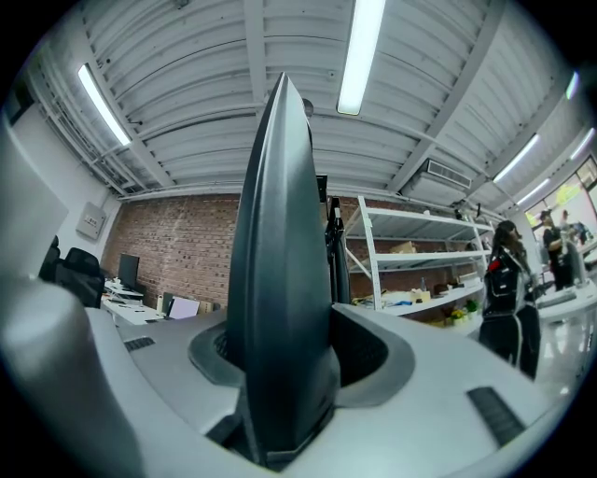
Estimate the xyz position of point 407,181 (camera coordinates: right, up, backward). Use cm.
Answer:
(174.9, 86.7, -185.6)

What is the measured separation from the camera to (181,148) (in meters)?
1.532

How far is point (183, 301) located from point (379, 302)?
5.651 feet

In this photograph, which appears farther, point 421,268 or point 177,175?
point 177,175

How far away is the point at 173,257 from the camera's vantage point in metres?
1.539

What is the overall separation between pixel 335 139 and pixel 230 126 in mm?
1315

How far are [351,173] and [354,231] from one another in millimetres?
1061

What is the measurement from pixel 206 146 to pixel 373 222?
2364 millimetres

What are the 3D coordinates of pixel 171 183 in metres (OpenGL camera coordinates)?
(-2.501, 1.018, -2.102)

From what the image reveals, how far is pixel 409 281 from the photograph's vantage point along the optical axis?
1516mm

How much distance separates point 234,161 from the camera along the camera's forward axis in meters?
1.882

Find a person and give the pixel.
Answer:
[507,289]

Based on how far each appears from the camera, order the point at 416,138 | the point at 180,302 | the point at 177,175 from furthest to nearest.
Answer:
the point at 177,175 > the point at 416,138 > the point at 180,302

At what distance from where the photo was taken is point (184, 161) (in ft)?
5.766

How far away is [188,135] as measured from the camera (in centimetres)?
137.6

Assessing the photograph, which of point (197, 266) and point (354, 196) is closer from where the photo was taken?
point (197, 266)

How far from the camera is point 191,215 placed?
1805mm

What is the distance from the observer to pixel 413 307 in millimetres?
827
